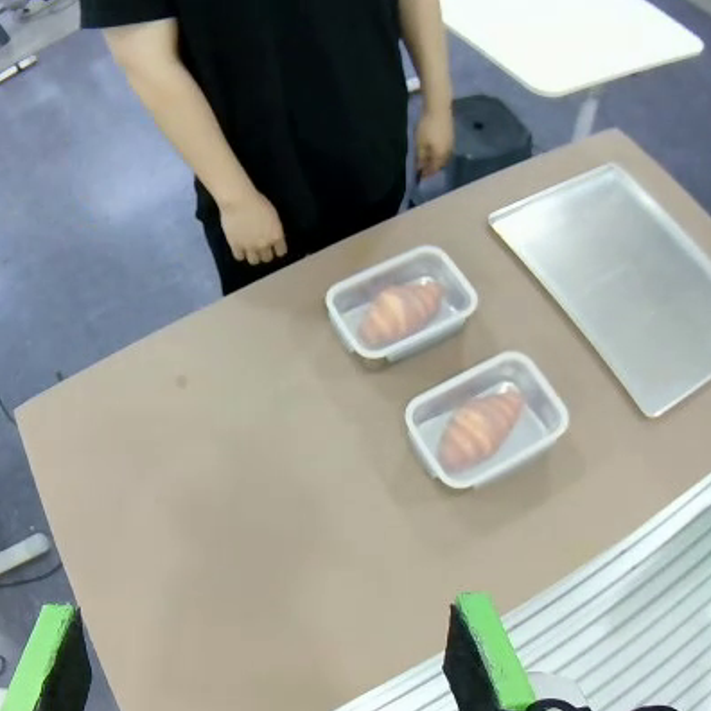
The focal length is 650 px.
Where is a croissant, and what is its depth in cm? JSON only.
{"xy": [482, 424], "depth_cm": 79.3}
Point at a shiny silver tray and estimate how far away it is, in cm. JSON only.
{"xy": [658, 309], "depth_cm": 86.2}
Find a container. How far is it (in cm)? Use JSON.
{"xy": [543, 424], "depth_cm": 81.7}
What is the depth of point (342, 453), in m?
0.85
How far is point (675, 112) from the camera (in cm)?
213.6
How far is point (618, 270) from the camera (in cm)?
89.8
